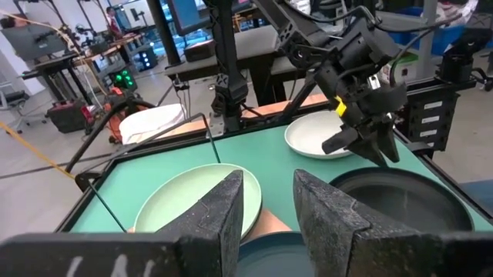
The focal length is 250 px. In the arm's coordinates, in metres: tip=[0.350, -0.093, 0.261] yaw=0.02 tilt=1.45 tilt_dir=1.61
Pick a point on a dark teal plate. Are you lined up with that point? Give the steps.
Dark teal plate: pixel (274, 254)
Where the gripper would land if lowered straight down: below the picture
Gap right in the picture ~ -0.020 m
Gap up in the picture ~ 0.116 m
Picture right, in the arm's axes = (cos(yaw), sin(yaw)) = (cos(0.02), sin(0.02)) = (1.000, 0.020)
Picture up, in the arm's axes = (-sin(yaw), cos(yaw)) = (-0.020, 1.000)
Move = gap right * picture right + gap up * picture up = -0.020 * (1.000, 0.020) + 0.116 * (-0.020, 1.000) = (-0.022, 0.116) m
Target = tip + move = (0.350, -0.093) + (-0.022, 0.116) = (0.328, 0.023) m
Length of the move = sqrt((-0.022)**2 + 0.116**2) = 0.118 m
Lined up (within 0.02 m)? 0.118 >= 0.02, so no
